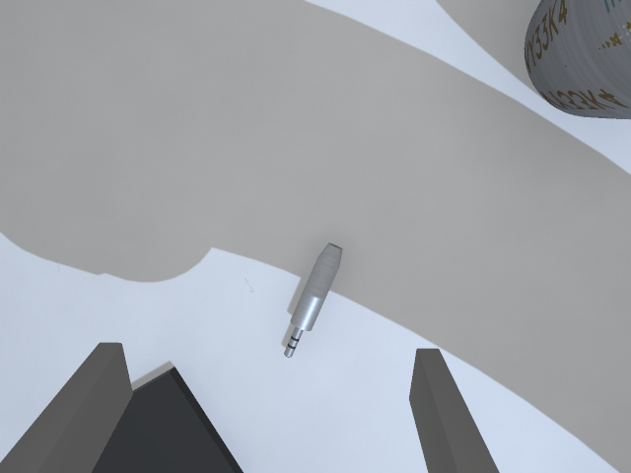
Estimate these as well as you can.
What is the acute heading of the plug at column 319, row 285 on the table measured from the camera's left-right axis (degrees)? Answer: Approximately 67 deg.
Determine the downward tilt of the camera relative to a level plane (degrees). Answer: Approximately 83 deg.
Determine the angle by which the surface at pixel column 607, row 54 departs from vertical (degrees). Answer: Approximately 9 deg.
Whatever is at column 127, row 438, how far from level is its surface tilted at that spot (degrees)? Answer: Approximately 0 deg.
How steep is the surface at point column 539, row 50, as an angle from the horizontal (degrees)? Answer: Approximately 79 deg.
